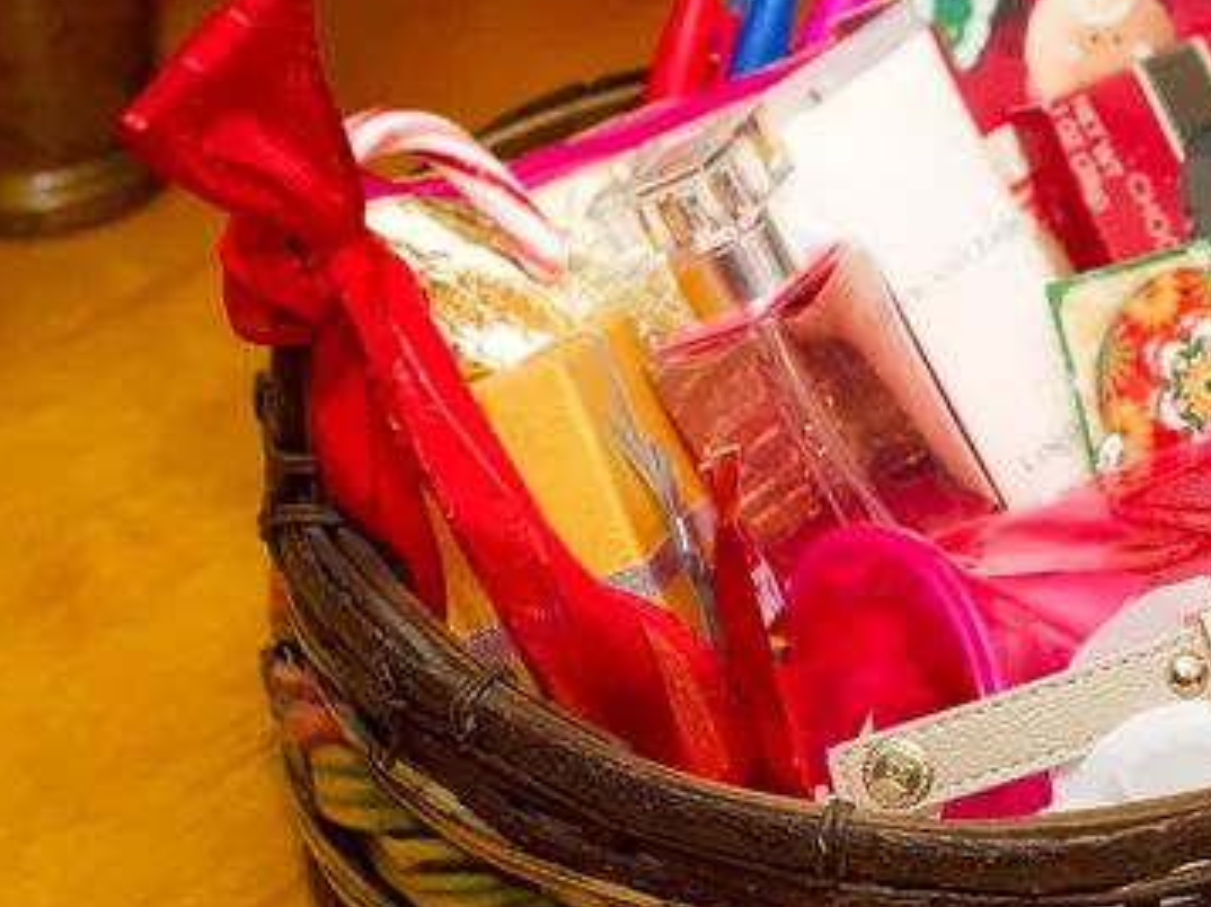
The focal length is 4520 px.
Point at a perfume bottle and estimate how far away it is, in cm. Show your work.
Location: (793, 353)
Endpoints: (668, 140), (915, 529)
Apparent size = √((915 - 668)² + (529 - 140)²) = 461 px
True size ≈ 10.1 cm
Depth = focal length · true size / apparent size = 4520 · 10.1 / 461 = 99.0 cm
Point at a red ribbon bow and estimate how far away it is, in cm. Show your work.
Location: (404, 380)
Endpoints: (187, 42), (722, 780)
Apparent size = √((722 - 187)² + (780 - 42)²) = 912 px
True size ≈ 18.3 cm
Depth = focal length · true size / apparent size = 4520 · 18.3 / 912 = 90.7 cm
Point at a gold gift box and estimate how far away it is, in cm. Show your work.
Location: (590, 468)
Endpoints: (586, 323), (600, 577)
Apparent size = √((600 - 586)² + (577 - 323)²) = 254 px
True size ≈ 5.4 cm
Depth = focal length · true size / apparent size = 4520 · 5.4 / 254 = 96.1 cm
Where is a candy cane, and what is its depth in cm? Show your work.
Location: (465, 177)
Endpoints: (367, 109), (566, 252)
Apparent size = √((566 - 367)² + (252 - 109)²) = 245 px
True size ≈ 5.4 cm
Depth = focal length · true size / apparent size = 4520 · 5.4 / 245 = 99.6 cm
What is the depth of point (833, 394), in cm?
98.6
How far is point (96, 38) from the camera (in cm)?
124.6
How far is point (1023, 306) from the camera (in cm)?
103.1
